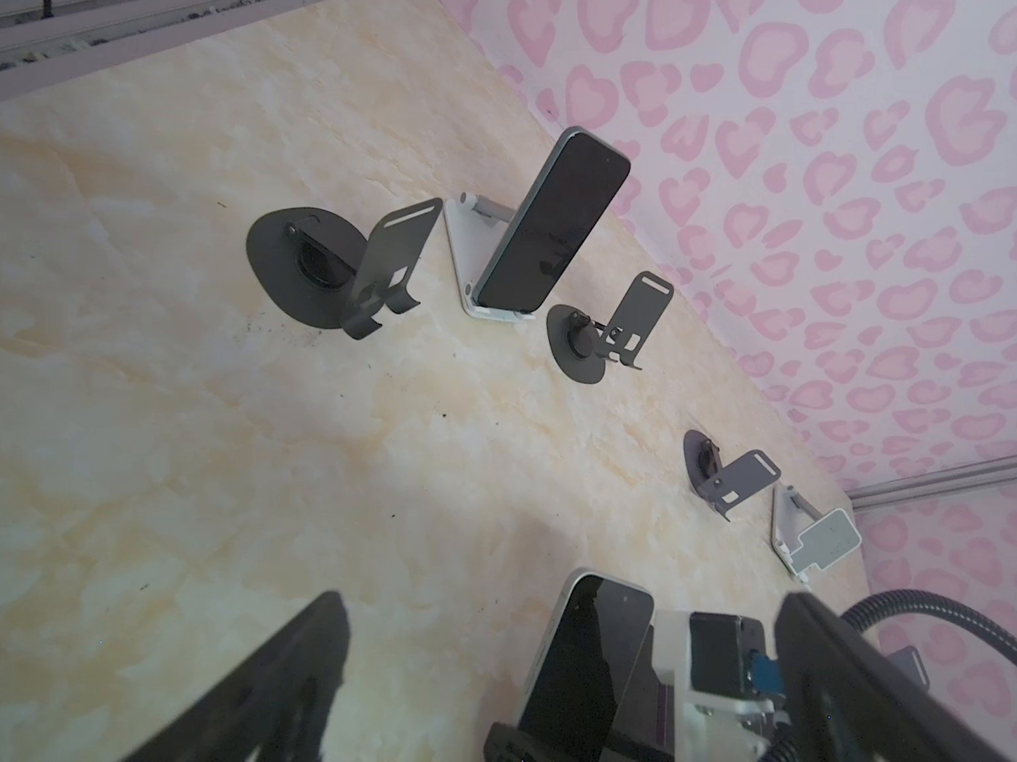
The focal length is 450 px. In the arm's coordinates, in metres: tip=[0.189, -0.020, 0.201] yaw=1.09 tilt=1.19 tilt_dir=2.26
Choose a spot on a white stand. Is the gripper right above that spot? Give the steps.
White stand: pixel (457, 241)
Spot straight below the gripper: (273, 648)
Offset right in the image ≈ 0.056 m
Offset up in the image ≈ 0.283 m
Image right, in the arm's axes = (cos(yaw), sin(yaw)) = (cos(1.09), sin(1.09)) = (0.462, 0.887)
Image up, in the arm's axes = (-sin(yaw), cos(yaw)) = (-0.887, 0.462)
Move = offset right × image right + offset up × image up = 0.056 × (0.462, 0.887) + 0.283 × (-0.887, 0.462) = (-0.225, 0.180) m
Target = tip + move = (0.189, -0.020) + (-0.225, 0.180) = (-0.036, 0.160) m
Length of the move = √((-0.225)² + 0.180²) = 0.288 m
Lined up (within 0.02 m)? 0.288 ≥ 0.02, so no
